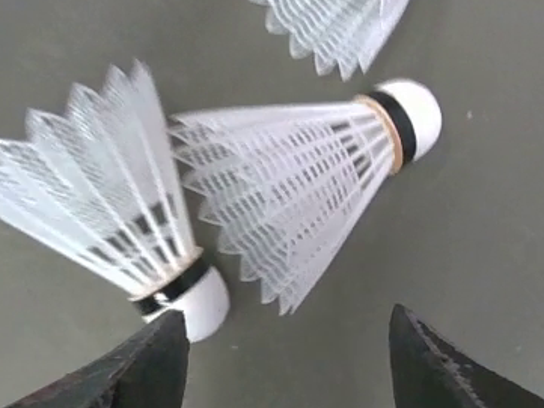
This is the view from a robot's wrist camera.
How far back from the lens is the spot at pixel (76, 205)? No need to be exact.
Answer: ~16 cm
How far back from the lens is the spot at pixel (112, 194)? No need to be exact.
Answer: ~16 cm
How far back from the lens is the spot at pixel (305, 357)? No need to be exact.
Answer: ~19 cm
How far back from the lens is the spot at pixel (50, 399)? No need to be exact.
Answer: ~9 cm
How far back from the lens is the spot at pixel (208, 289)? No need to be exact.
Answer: ~18 cm
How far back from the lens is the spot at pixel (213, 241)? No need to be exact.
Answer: ~20 cm
